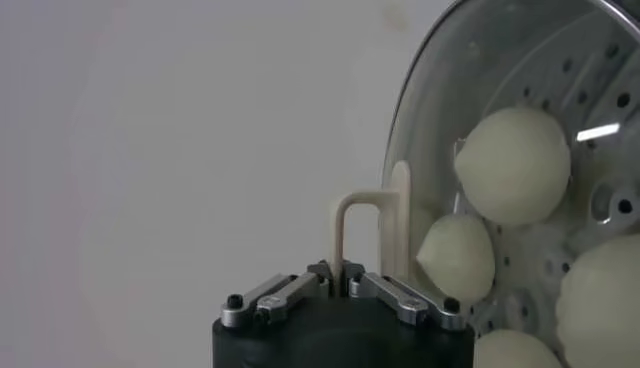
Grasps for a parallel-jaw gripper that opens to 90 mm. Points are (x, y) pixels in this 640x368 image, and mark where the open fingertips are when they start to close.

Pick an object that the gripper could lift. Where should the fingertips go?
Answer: [[516, 99], [518, 234]]

